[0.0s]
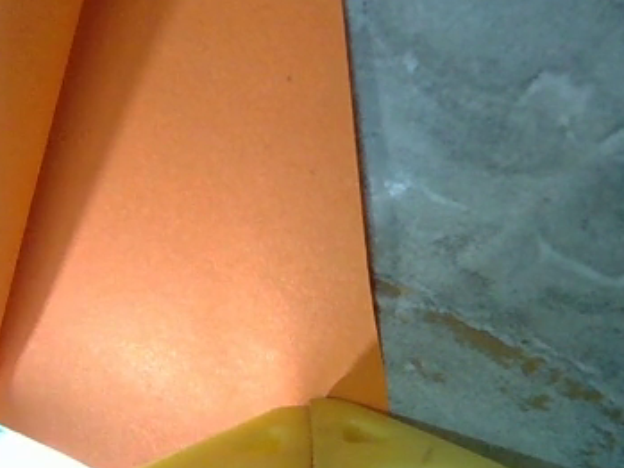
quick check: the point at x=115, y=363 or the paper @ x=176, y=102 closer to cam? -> the paper @ x=176, y=102
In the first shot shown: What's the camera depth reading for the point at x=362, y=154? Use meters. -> ~0.072 m
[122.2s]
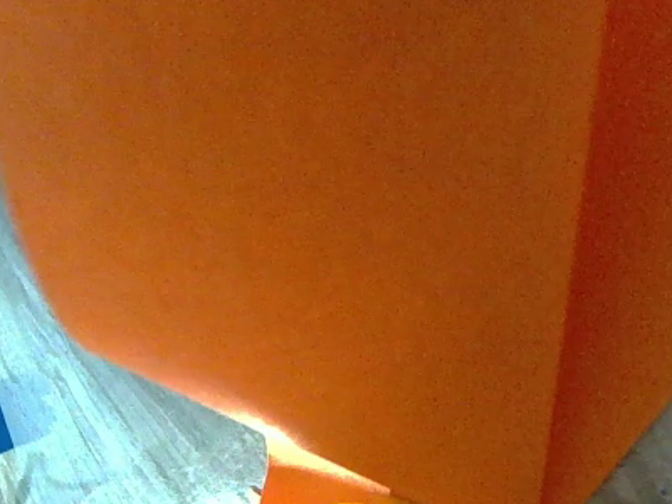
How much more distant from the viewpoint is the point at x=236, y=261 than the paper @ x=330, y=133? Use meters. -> ~0.024 m
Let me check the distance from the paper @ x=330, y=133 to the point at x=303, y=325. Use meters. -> ~0.028 m
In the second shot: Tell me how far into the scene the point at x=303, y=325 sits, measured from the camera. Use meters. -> ~0.090 m
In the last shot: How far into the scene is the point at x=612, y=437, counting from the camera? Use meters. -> ~0.058 m
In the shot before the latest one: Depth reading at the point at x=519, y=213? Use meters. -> ~0.065 m
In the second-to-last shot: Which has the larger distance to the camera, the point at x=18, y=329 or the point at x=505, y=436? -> the point at x=18, y=329
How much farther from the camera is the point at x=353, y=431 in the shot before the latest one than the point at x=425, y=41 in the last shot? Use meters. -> 0.022 m
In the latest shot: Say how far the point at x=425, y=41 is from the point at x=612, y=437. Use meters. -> ~0.041 m
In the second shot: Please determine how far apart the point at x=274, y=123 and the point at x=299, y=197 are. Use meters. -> ~0.010 m
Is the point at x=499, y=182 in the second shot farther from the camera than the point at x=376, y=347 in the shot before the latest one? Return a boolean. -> false
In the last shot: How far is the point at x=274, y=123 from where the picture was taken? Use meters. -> ~0.084 m
